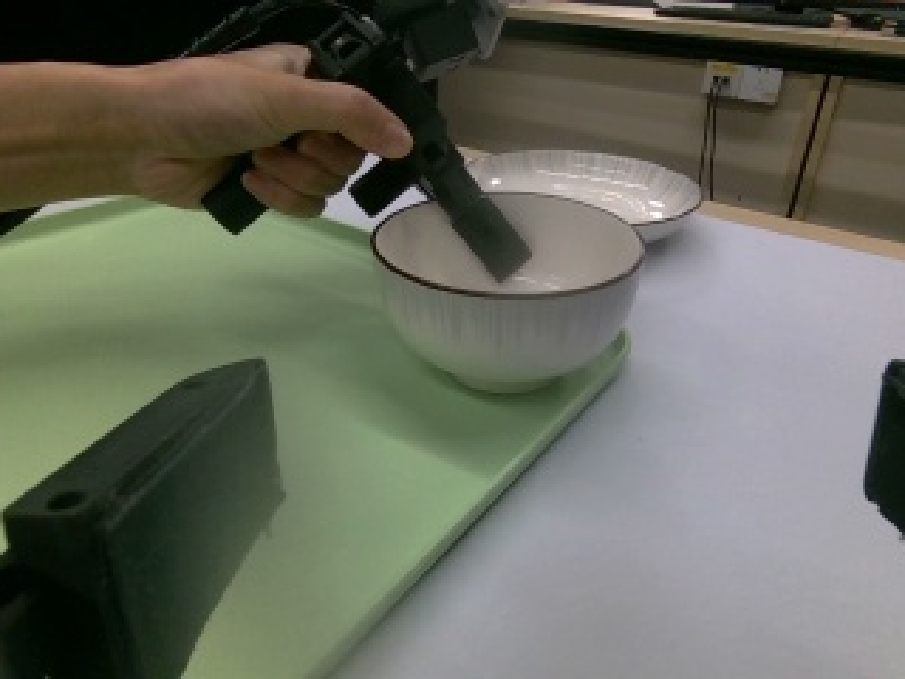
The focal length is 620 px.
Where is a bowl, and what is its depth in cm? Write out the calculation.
Position in the image: (516, 332)
Edge pixels: (383, 294), (634, 294)
Size in the image = 634 - 383 = 251 px
Physical size ≈ 9.9 cm
Distance = focal length × physical size / size in the image = 620 × 9.9 / 251 = 24.5 cm
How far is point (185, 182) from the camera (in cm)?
27.1
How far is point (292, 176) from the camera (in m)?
0.28
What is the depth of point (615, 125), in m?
1.64
